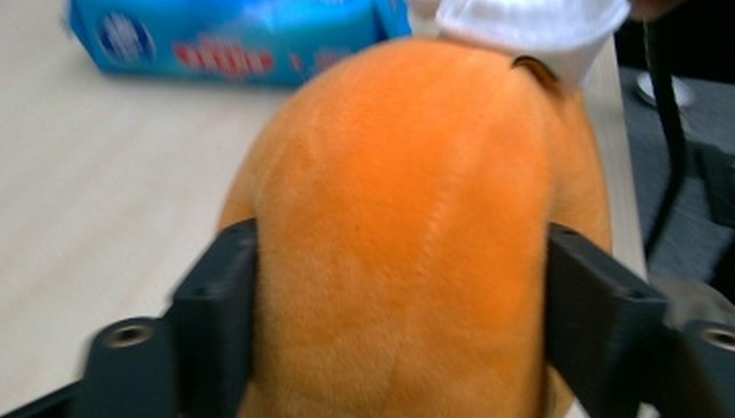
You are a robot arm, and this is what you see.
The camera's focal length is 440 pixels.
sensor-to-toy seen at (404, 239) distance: 75 millimetres
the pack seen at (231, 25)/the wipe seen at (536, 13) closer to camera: the wipe
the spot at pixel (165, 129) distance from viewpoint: 258 millimetres
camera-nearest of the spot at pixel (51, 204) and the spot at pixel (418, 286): the spot at pixel (418, 286)
